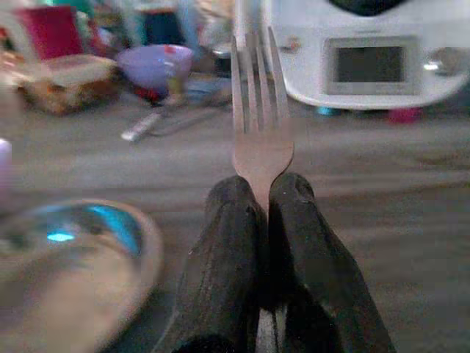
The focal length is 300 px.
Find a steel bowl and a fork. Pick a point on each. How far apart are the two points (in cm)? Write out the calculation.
Steel bowl: pixel (81, 268), depth ≈ 18.8 cm
Fork: pixel (263, 148), depth ≈ 10.9 cm
Gap in the image plane ≈ 12.8 cm
Depth gap = 18.8 − 10.9 = 7.9 cm
Straight-line distance = √(gap in the image plane² + depth gap²) = √(12.8² + 7.9²) = 15.0 cm
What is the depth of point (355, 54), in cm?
38.3
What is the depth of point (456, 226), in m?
0.208
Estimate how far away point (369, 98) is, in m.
0.374
